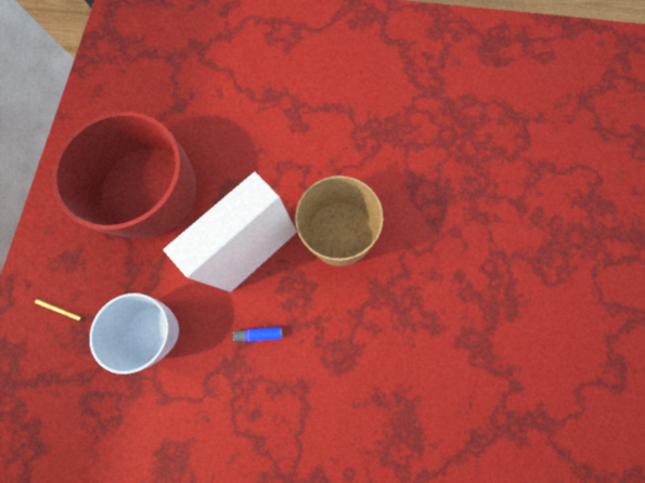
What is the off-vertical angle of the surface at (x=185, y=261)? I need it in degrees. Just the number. 90
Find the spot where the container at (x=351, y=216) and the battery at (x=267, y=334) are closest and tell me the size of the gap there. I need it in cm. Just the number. 7.3
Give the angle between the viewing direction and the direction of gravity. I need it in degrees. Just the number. 13
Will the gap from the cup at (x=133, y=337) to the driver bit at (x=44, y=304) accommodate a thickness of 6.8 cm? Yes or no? No.
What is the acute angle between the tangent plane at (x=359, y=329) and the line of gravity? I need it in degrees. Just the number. 90
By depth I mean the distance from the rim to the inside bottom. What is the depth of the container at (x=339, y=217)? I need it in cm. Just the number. 5.8
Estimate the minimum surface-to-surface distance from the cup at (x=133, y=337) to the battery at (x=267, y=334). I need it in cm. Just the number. 4.9
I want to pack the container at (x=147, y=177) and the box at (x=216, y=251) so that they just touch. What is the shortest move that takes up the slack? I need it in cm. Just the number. 5.6
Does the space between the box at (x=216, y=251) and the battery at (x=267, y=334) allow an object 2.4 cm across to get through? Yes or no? Yes.
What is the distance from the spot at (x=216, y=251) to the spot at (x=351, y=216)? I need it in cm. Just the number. 15.4
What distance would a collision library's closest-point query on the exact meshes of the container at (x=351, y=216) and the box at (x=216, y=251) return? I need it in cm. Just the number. 0.7
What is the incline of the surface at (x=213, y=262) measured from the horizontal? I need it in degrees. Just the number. 89
